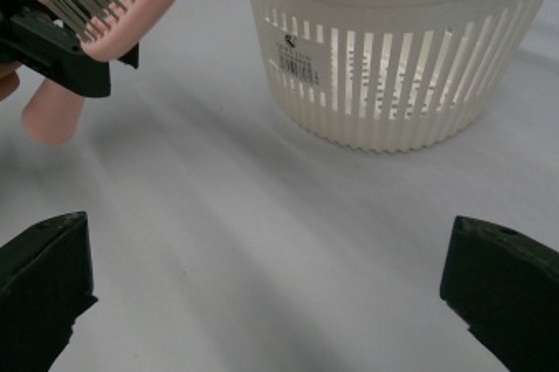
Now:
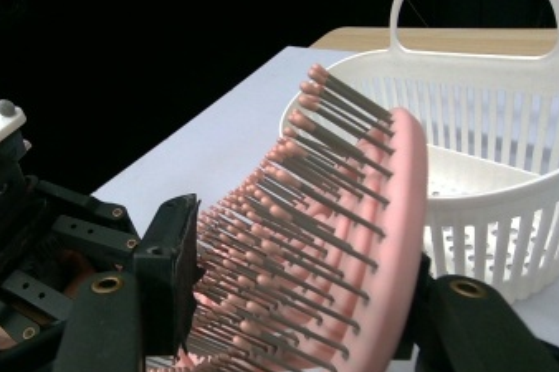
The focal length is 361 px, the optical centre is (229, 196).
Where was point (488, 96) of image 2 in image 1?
out of view
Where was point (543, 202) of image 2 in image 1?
[477, 12]
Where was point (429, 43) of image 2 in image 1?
out of view
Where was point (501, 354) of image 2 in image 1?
on the gripper
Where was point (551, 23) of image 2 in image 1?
out of view
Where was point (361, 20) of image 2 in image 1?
out of view
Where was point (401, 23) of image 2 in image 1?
out of view
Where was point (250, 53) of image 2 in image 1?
out of view
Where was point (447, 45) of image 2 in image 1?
out of view
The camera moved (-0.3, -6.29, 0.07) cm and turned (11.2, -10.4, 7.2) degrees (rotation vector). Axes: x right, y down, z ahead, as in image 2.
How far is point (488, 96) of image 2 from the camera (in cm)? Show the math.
Match in image 1: out of view, so can't triangulate
Depth ≈ 20.1 cm
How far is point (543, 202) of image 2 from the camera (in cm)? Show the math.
Match in image 1: (477, 12)
Lens distortion: small
Corrected for the turn = (477, 12) rotated by (-11.2, 10.4, -7.2) degrees = (534, 40)
Shift in y = 40 − 202 = -162 px
Pixels from centre = 40 − 196 = -156 px
Depth = (focal length × move down − pixels from centre × move ahead) ÷ shift = (361 × (-6.29) − (-156) × 0.07) ÷ (-162) = (-2270.69 − (-10.92)) ÷ (-162) = -2259.77 ÷ (-162) = 13.9 cm
